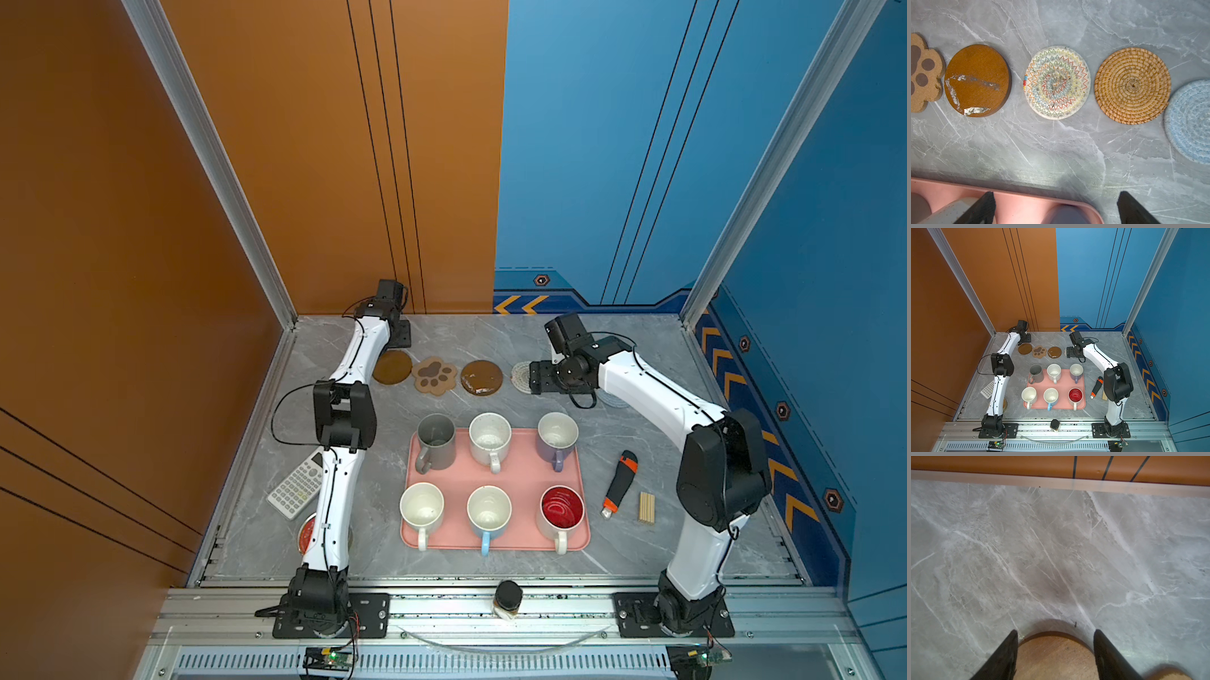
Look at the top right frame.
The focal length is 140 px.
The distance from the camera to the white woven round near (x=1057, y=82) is 0.21 metres.
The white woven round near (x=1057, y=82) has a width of 0.10 metres.
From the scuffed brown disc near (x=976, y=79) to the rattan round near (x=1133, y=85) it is 0.24 metres.
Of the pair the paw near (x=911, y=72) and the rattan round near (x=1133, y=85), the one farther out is the paw.
